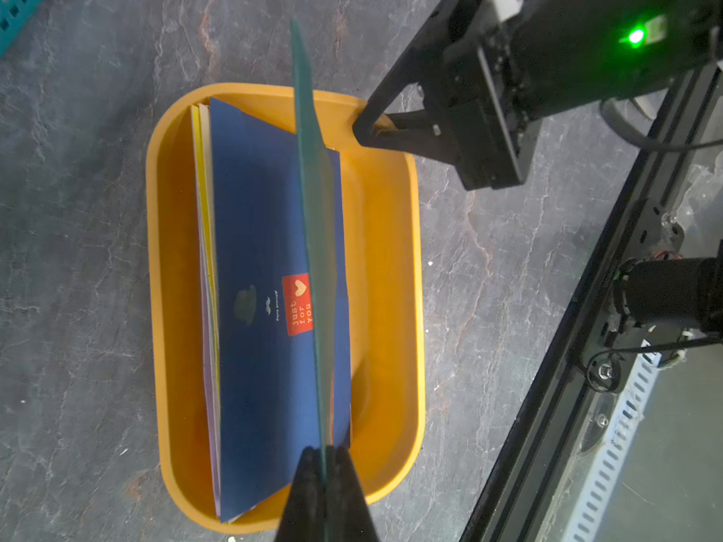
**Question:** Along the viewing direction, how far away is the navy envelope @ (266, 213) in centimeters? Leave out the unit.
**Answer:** 18.7

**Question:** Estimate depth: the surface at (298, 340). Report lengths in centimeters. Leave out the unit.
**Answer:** 19.8

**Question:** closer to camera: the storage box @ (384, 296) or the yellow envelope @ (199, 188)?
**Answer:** yellow envelope

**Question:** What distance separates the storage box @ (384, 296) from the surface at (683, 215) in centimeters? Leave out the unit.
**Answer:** 40.1

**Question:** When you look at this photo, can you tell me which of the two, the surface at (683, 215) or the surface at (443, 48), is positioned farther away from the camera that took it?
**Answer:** surface at (683, 215)

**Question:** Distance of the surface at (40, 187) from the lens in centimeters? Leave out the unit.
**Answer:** 19.3

